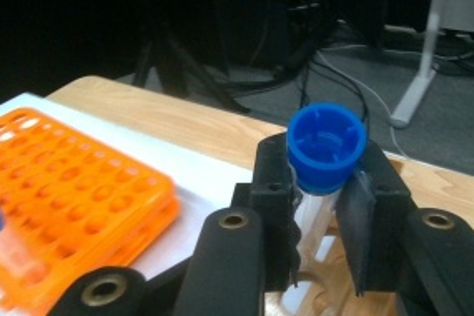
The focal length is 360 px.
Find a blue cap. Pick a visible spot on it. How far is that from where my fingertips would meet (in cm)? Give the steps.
Where the fingertips would meet: pixel (307, 167), depth ≈ 11.2 cm
Blue cap: pixel (326, 137), depth ≈ 8.3 cm
Forward = object depth − fingertip depth = 8.3 − 11.2 = -2.9 cm
Right of the fingertips ≈ 0.2 cm
Down from the fingertips ≈ -0.9 cm
Distance = √(forward² + right² + down²) = √((-2.9)² + 0.2² + (-0.9)²) = 3.0 cm
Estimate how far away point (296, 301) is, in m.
0.16
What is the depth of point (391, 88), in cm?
158.7
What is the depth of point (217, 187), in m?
0.34
